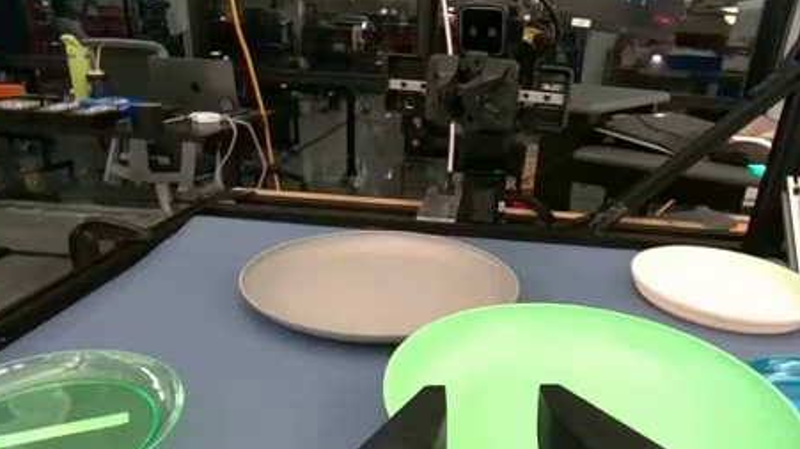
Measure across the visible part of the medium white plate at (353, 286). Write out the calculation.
Physical size: about 26.4 cm
Edge pixels: (240, 286), (518, 286)
Size in the image = 518 - 240 = 278 px
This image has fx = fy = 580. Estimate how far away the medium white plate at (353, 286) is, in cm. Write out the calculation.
Depth = focal length * physical size / size in the image = 580 * 26.4 / 278 = 55.1 cm
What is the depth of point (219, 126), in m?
2.12
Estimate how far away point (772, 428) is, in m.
0.35
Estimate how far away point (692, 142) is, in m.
0.71
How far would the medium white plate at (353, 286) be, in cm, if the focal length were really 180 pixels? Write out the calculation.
Depth = focal length * physical size / size in the image = 180 * 26.4 / 278 = 17.1 cm
